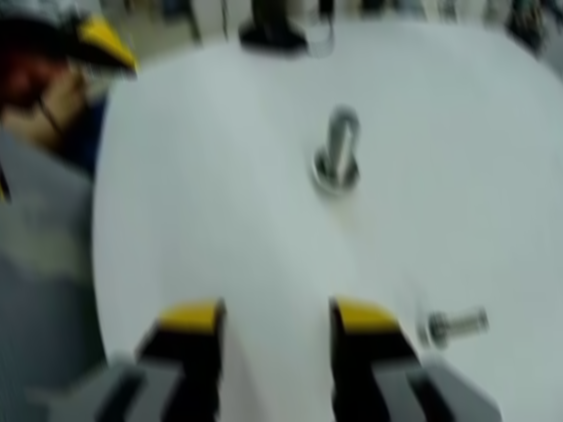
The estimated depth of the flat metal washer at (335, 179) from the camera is 200 millimeters.
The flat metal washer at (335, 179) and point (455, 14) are 2419 millimeters apart.
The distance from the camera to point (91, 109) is 593 millimeters.
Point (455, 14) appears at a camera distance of 1320 millimeters.
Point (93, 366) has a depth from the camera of 146 millimeters.
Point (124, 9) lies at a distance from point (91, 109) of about 5106 millimeters.
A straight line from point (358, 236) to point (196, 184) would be 140 millimeters long.
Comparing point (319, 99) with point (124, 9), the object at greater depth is point (124, 9).
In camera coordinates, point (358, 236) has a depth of 186 millimeters.
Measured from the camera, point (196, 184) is 216 millimeters away.
